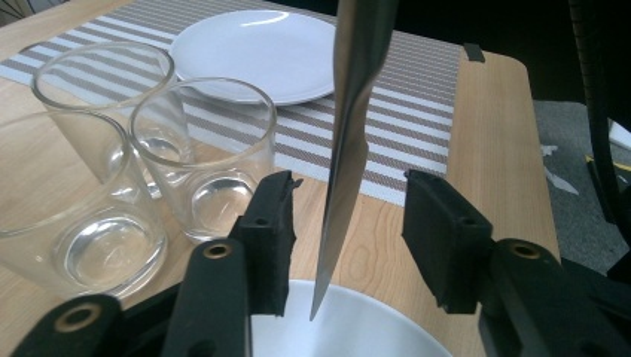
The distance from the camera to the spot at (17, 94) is 0.29 m.
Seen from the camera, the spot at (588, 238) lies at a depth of 1.01 m.
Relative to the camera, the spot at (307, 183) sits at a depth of 0.25 m.
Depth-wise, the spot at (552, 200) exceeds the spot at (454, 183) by 0.84 m.
